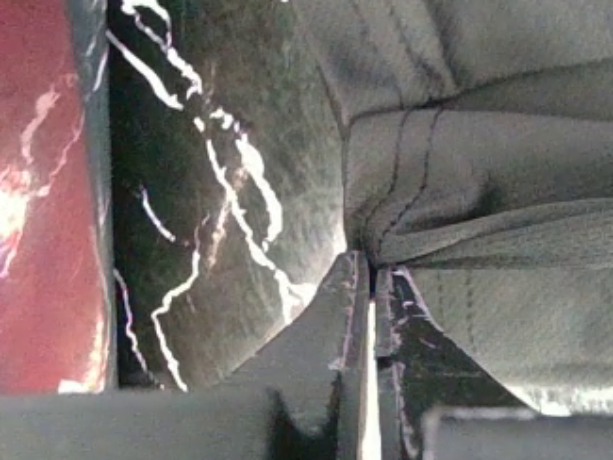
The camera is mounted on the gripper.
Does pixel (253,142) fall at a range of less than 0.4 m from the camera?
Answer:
yep
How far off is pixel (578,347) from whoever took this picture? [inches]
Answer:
5.9 in.
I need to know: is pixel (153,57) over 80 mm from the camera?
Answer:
yep
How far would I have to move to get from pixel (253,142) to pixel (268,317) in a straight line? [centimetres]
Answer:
Looks like 5.3 cm.
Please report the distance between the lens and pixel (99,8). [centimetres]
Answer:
Roughly 16.0 cm from the viewpoint.
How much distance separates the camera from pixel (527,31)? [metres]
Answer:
Its depth is about 0.129 m.
